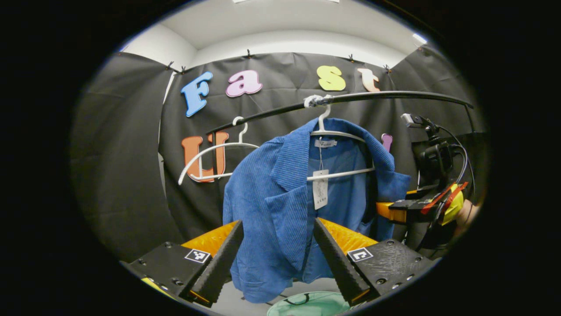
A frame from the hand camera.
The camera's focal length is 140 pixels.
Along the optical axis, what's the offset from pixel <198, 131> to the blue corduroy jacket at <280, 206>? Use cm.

About -45.8 centimetres.

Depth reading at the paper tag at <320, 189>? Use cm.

About 25.6 centimetres.

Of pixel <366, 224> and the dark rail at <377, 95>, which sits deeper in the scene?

Pixel <366, 224>.

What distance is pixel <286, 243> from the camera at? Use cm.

About 20.6 centimetres.

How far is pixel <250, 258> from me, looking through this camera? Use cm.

About 20.9 centimetres.

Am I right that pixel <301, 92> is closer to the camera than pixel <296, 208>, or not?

Nope.

